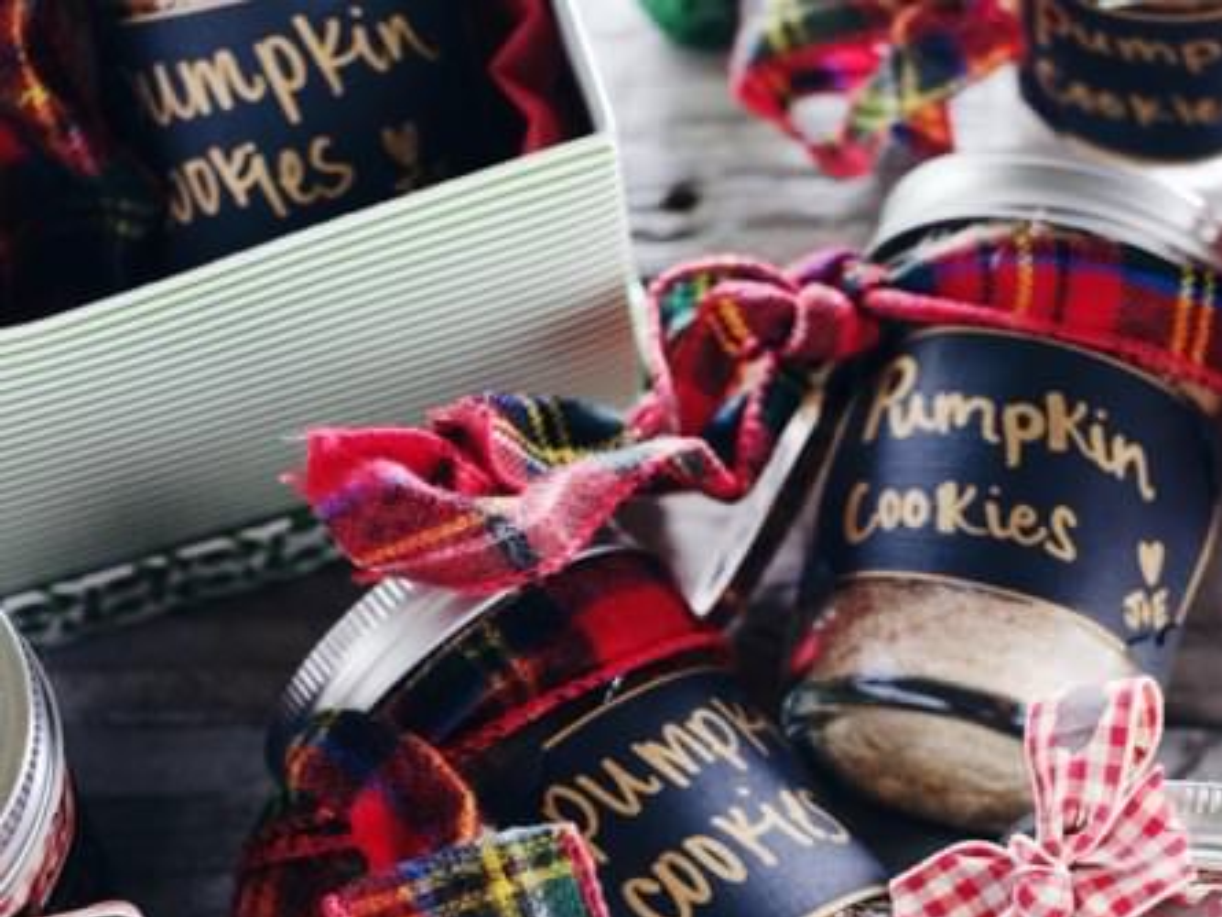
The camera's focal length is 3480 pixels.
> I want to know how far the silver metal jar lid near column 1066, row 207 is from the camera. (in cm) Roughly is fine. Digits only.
69
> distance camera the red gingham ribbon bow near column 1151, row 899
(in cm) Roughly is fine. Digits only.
64
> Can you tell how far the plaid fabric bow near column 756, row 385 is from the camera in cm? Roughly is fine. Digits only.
70
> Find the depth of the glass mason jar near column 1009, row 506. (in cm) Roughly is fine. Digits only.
67
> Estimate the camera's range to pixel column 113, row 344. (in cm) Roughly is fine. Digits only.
68
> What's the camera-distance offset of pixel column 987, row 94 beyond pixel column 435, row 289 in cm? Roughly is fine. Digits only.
11
